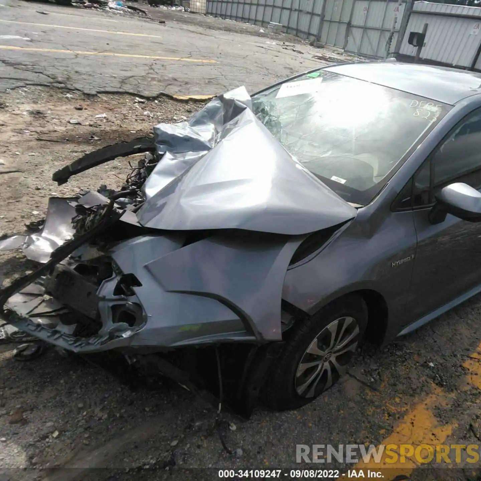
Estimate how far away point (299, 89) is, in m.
3.402
